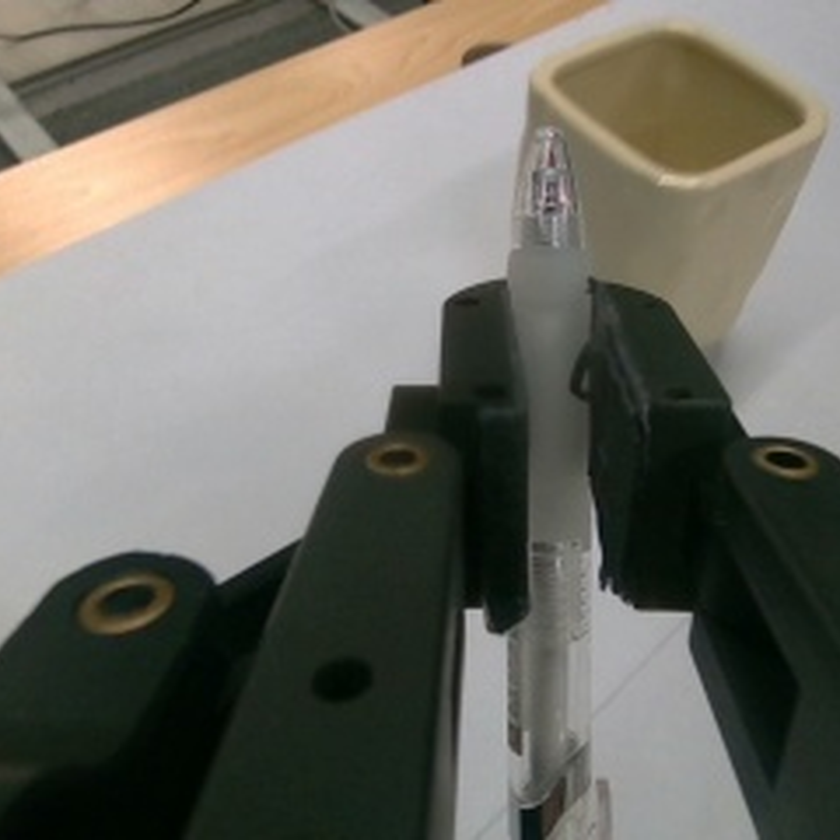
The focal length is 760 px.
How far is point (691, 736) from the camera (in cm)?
23.5
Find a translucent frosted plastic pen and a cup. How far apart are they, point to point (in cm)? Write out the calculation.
Translucent frosted plastic pen: at (544, 264), depth ≈ 10.0 cm
Cup: at (694, 131), depth ≈ 29.2 cm
Difference in the image plane ≈ 11.5 cm
Depth difference = 29.2 - 10.0 = 19.2 cm
Distance = sqrt(difference in the image plane^2 + depth difference^2) = sqrt(11.5^2 + 19.2^2) = 22.4 cm
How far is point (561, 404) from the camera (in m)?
0.105
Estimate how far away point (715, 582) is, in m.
0.083
